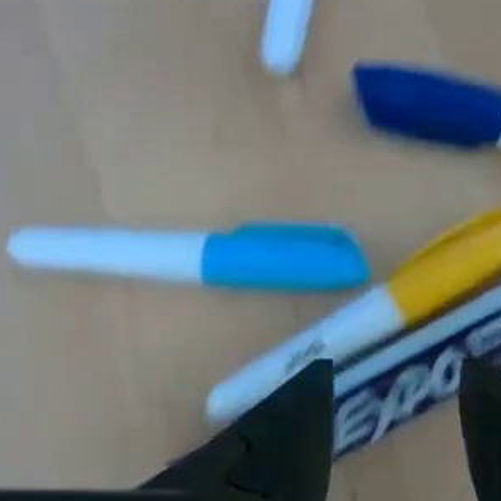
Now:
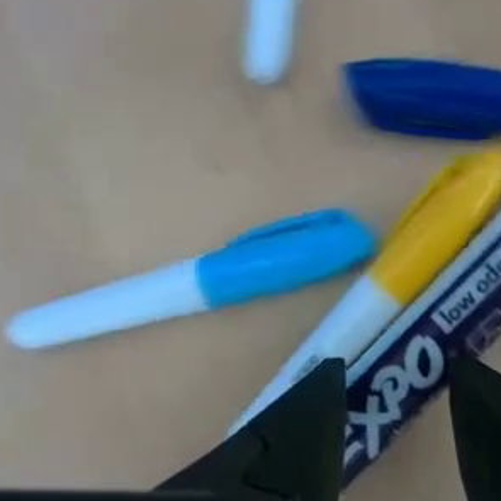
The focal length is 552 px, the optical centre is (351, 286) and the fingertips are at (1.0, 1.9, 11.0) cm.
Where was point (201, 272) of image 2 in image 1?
[205, 253]
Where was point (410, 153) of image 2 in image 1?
[405, 153]
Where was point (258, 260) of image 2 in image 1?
[261, 257]
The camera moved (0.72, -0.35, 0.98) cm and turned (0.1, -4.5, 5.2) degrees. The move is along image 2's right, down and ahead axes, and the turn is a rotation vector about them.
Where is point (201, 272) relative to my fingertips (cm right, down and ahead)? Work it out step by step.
Same point in image 1: (205, 253)
Lens distortion: small
Without the rotation = (205, 253) rotated by (-0.1, 4.5, -5.2) degrees = (248, 266)
Parallax in x = 248 - 201 = 47 px
Pixels from centre = 248 - 351 = -103 px
Depth = (focal length * move right - pixels from centre * move ahead) / parallax = (552 * 0.72 - (-103) * 0.98) / 47 = (397.44 - (-100.94)) / 47 = 498.38 / 47 = 10.6 cm
Right of the camera = (x - centre x) * depth / focal length = (201 - 351) * 10.6 / 552 = -2.9 cm
Down from the camera = (y - centre y) * depth / focal length = (272 - 286) * 10.6 / 552 = -0.3 cm
From the fingertips = (right, down, depth) - fingertips = (-2.9, -0.3, 10.6) - (1.0, 1.9, 11.0) = (-3.9, -2.2, -0.4) cm
Between the fingers? no
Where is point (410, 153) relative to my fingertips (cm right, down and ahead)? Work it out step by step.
Same point in image 1: (405, 153)
Lens distortion: small
Without the rotation = (405, 153) rotated by (-0.1, 4.5, -5.2) degrees = (437, 146)
Parallax in x = 437 - 410 = 27 px
Pixels from centre = 437 - 351 = 86 px
Depth = (focal length * move right - pixels from centre * move ahead) / parallax = (552 * 0.72 - 86 * 0.98) / 27 = (397.44 - 84.28) / 27 = 313.16 / 27 = 11.6 cm
Right of the camera = (x - centre x) * depth / focal length = (410 - 351) * 11.6 / 552 = 1.2 cm
Down from the camera = (y - centre y) * depth / focal length = (153 - 286) * 11.6 / 552 = -2.8 cm
From the fingertips = (right, down, depth) - fingertips = (1.2, -2.8, 11.6) - (1.0, 1.9, 11.0) = (0.2, -4.7, 0.6) cm
Between the fingers? no
